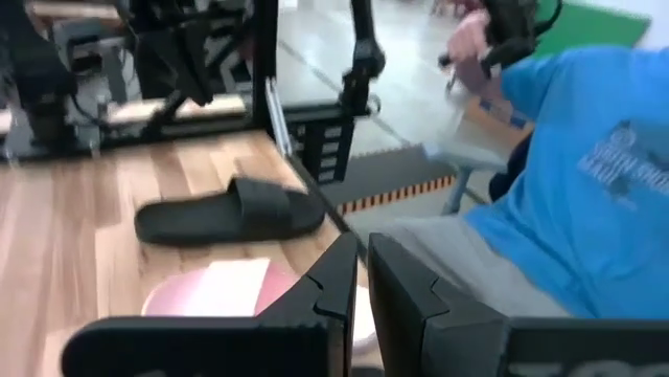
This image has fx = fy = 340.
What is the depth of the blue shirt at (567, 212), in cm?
60.6
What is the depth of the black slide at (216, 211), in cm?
46.2
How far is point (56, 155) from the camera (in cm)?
55.1
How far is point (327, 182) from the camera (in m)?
0.894
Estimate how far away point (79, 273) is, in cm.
40.0
